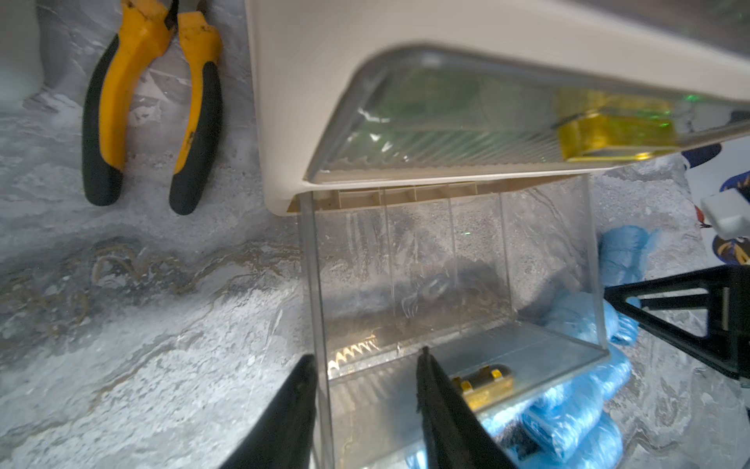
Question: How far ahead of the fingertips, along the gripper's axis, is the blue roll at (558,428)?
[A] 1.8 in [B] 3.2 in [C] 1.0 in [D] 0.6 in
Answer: A

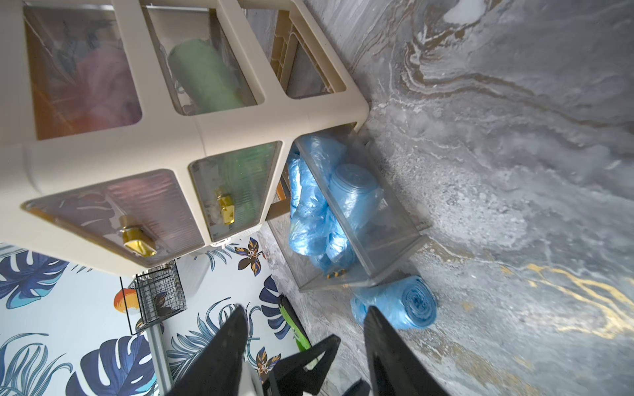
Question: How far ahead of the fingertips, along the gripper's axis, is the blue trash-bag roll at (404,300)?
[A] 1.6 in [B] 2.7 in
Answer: B

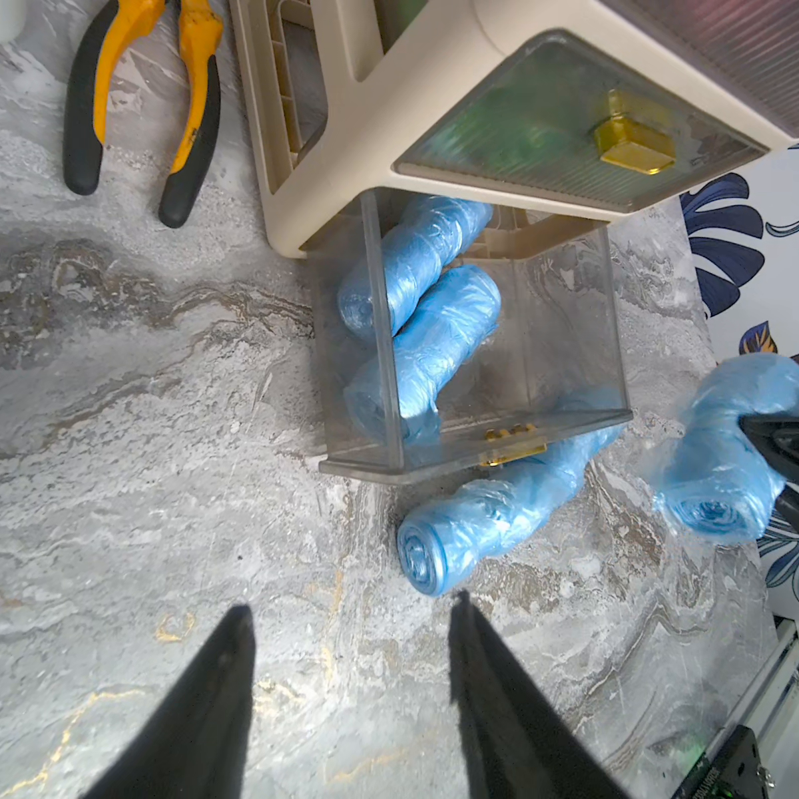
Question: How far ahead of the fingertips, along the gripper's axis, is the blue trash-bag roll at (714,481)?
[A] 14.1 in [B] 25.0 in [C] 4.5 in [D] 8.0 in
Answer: C

